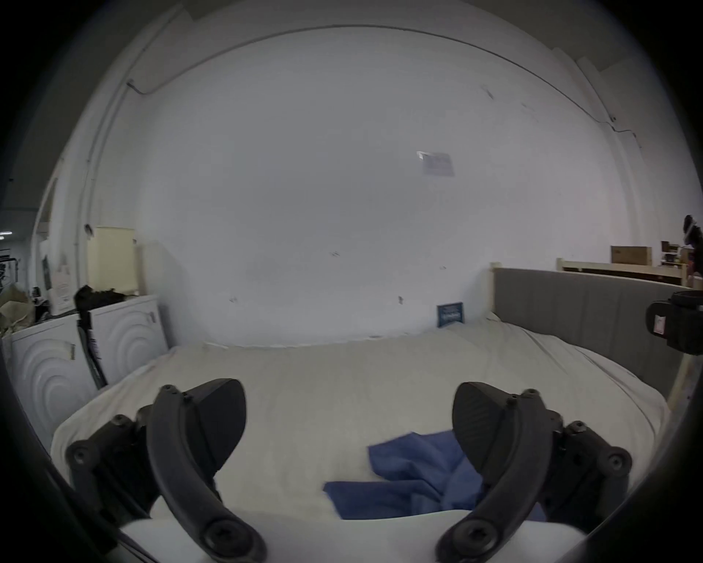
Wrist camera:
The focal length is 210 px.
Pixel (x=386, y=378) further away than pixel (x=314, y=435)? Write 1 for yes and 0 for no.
1
